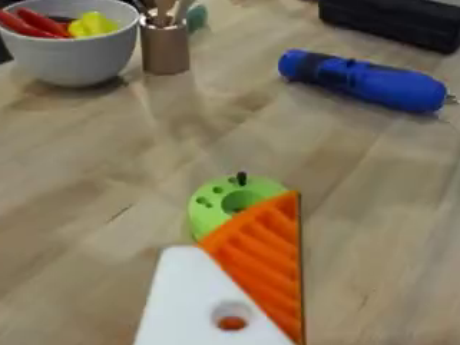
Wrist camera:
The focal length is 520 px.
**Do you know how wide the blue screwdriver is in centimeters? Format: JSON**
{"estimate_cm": 4.7}

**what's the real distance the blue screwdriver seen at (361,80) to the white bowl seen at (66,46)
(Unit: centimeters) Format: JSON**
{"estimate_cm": 32.2}

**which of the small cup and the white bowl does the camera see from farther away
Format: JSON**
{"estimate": "small cup"}

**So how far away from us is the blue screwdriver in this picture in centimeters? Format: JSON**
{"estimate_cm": 61.0}

